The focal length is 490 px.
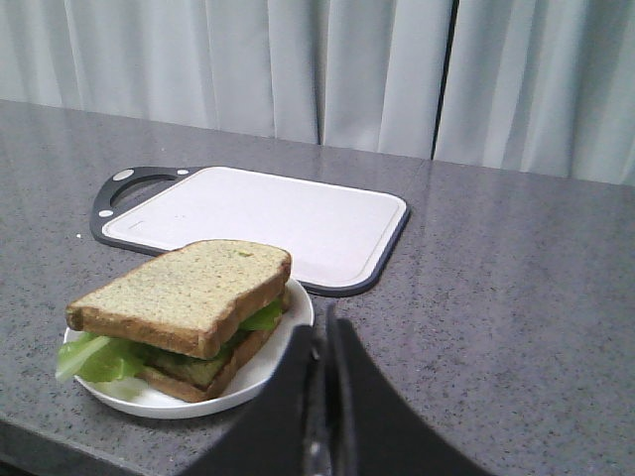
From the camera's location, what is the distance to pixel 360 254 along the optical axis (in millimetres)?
500

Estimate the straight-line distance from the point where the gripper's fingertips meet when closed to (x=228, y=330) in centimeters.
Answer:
19.7

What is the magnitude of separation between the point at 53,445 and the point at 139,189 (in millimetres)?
391

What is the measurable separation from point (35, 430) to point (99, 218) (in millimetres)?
295

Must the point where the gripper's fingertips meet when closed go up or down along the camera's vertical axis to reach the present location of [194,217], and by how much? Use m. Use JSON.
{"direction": "up", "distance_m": 0.042}

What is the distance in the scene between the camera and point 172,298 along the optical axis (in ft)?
1.062

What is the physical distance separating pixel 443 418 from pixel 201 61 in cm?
73.7

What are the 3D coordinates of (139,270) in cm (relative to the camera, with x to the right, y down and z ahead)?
(-13.3, 3.3, 37.1)

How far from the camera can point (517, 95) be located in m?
0.716

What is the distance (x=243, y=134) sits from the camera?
0.896 m

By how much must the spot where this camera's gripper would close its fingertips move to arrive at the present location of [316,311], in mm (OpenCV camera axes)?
(-2, 42, 306)

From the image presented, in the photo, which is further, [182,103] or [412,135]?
[182,103]

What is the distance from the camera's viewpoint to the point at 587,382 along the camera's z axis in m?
0.356

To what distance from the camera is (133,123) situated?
3.078ft

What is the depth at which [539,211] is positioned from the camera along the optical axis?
2.049 ft

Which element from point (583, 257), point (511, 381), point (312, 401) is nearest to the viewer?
point (312, 401)

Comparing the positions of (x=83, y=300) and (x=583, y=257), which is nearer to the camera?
(x=83, y=300)

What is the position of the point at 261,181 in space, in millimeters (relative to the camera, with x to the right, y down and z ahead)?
(-73, -62, 671)

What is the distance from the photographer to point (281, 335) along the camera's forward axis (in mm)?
386

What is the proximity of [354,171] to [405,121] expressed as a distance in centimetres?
12.8

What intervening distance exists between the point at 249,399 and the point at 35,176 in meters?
0.538

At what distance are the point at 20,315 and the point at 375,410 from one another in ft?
1.387

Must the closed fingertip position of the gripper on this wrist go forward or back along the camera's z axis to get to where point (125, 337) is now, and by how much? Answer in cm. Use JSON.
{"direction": "forward", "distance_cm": 19.1}

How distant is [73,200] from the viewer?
616 mm

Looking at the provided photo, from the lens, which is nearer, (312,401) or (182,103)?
(312,401)

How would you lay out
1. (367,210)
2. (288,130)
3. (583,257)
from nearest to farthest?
(583,257) → (367,210) → (288,130)

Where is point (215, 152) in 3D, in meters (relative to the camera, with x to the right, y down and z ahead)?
(-0.162, -0.122, 0.800)
